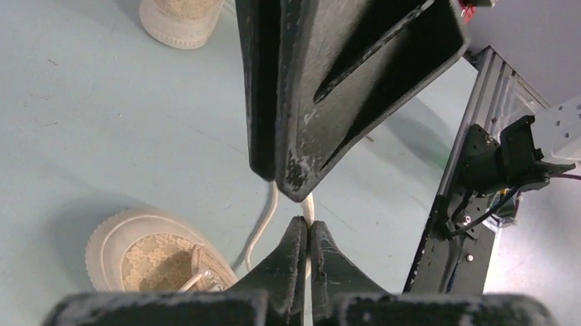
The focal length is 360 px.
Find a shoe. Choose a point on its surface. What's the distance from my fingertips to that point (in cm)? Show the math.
Where the fingertips would meet: at (309, 226), depth ≈ 14.9 cm
Shoe: at (181, 6), depth ≈ 36.5 cm
Ahead = object depth − fingertip depth = 36.5 − 14.9 = 21.6 cm
Right of the fingertips ≈ -13.5 cm
Down from the fingertips ≈ -20.0 cm
Straight-line distance = √(ahead² + right² + down²) = √(21.6² + (-13.5)² + (-20.0)²) = 32.4 cm
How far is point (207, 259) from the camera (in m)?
0.318
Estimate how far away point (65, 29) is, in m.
0.365
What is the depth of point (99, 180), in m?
0.340
